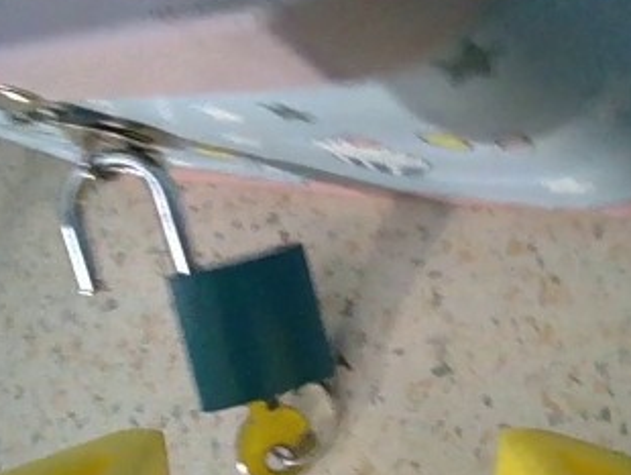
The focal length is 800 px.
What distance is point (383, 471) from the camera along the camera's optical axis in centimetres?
13.5

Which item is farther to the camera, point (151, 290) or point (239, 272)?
point (151, 290)

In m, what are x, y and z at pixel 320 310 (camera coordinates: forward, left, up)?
(0.140, -0.001, -0.012)

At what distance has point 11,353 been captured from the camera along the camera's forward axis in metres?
0.234

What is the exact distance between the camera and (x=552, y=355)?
11.9cm

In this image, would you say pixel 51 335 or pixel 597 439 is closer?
pixel 597 439

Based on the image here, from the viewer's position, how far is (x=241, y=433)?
0.149 m

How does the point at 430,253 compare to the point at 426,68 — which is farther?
the point at 430,253

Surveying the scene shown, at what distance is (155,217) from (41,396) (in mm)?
60

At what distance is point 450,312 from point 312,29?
0.077 meters

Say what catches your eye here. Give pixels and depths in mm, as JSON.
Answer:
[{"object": "padlock", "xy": [251, 325], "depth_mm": 133}]

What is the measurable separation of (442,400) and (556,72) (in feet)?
0.214

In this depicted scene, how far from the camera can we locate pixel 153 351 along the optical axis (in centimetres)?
18.6

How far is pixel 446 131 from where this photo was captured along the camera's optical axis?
90 mm

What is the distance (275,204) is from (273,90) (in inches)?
3.23

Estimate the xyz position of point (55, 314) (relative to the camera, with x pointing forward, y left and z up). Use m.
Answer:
(0.222, 0.071, -0.021)

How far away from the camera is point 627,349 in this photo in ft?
0.366

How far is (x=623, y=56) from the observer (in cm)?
8.8
